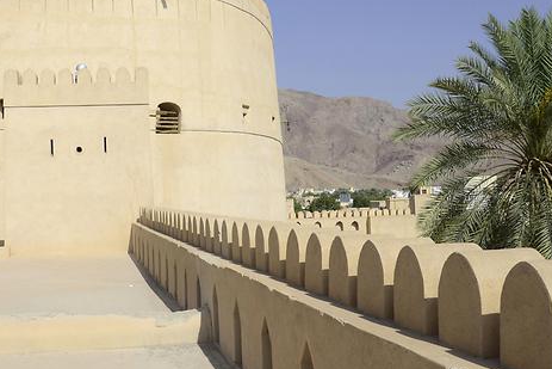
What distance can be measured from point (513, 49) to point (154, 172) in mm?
7134

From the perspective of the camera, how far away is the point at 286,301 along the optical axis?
3.91m

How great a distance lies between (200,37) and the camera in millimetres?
19207

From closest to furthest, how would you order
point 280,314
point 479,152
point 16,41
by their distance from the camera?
1. point 280,314
2. point 479,152
3. point 16,41

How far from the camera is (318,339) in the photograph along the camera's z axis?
3.40 metres

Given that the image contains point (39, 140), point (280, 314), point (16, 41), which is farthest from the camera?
point (16, 41)

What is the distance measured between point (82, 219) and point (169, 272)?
5412 mm

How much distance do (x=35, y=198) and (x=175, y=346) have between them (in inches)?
337

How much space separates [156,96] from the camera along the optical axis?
1835 cm

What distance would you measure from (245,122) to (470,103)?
11708 mm

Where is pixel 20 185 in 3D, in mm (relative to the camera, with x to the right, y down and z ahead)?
(-4504, 35, 13658)

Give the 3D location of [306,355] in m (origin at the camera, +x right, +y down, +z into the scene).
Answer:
(0.13, 0.76, 3.65)

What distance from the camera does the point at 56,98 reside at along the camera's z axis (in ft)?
45.2

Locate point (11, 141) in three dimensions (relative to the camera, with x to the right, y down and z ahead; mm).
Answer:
(-4678, -745, 13607)

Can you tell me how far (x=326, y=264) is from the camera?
386cm

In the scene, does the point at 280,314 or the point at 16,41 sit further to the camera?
the point at 16,41

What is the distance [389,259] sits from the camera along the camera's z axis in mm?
3200

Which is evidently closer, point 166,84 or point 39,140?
point 39,140

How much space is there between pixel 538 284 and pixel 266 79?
809 inches

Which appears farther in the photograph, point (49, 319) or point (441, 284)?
point (49, 319)

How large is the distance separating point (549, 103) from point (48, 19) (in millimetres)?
11831

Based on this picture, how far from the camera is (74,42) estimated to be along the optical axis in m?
17.5

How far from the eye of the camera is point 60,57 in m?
17.3
